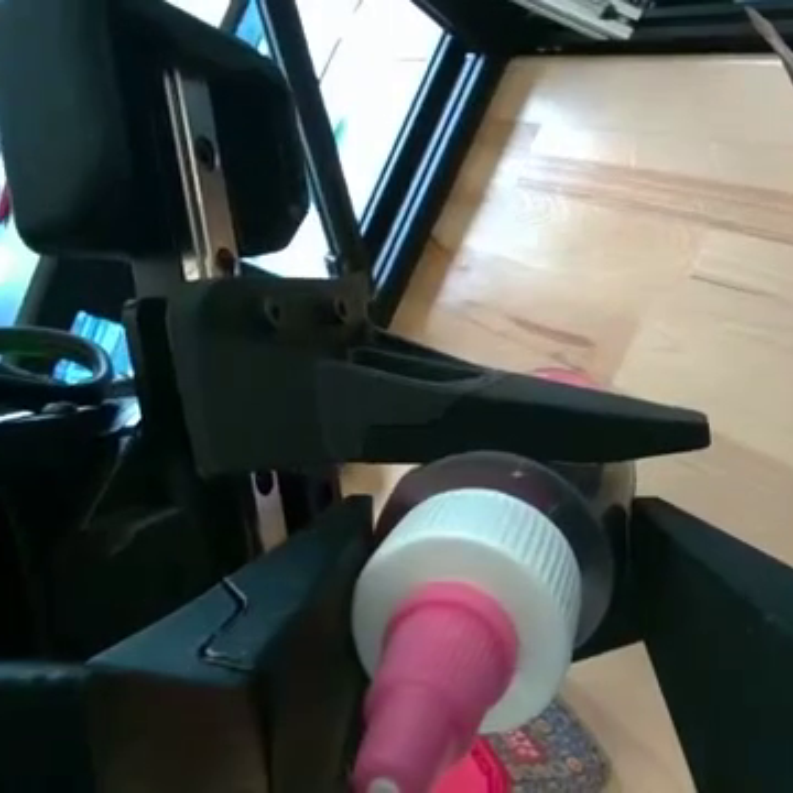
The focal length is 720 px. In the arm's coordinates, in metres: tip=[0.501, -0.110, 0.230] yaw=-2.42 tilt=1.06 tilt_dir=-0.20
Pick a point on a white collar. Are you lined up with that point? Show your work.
White collar: pixel (520, 565)
Where the gripper would land, going straight down: (499, 527)
Error right in the picture ≈ 0.022 m
Error up in the picture ≈ -0.011 m
Picture right, in the arm's axes = (cos(yaw), sin(yaw)) = (cos(-2.42), sin(-2.42)) = (-0.751, -0.661)
Picture up, in the arm's axes = (-sin(yaw), cos(yaw)) = (0.661, -0.751)
Move = error right × picture right + error up × picture up = 0.022 × (-0.751, -0.661) + (-0.011) × (0.661, -0.751) = (-0.024, -0.006) m
New position = tip + move = (0.501, -0.110) + (-0.024, -0.006) = (0.477, -0.116) m
Length of the move = √((-0.024)² + (-0.006)²) = 0.025 m
Lined up (within 0.02 m)? 0.025 ≥ 0.02, so no
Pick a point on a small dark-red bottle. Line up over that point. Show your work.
Small dark-red bottle: pixel (470, 578)
Where the gripper would land, going straight down: (499, 527)
Error right in the picture ≈ 0.017 m, after correcting for the viewing angle (in raw pixels, the point is left of the landing spot)
Error up in the picture ≈ -0.012 m
Picture right, in the arm's axes = (cos(yaw), sin(yaw)) = (cos(-2.42), sin(-2.42)) = (-0.751, -0.661)
Picture up, in the arm's axes = (-sin(yaw), cos(yaw)) = (0.661, -0.751)
Move = error right × picture right + error up × picture up = 0.017 × (-0.751, -0.661) + (-0.012) × (0.661, -0.751) = (-0.021, -0.002) m
New position = tip + move = (0.501, -0.110) + (-0.021, -0.002) = (0.480, -0.112) m
Length of the move = √((-0.021)² + (-0.002)²) = 0.021 m
Lined up before the move (within 0.02 m)? 0.021 ≥ 0.02, so no
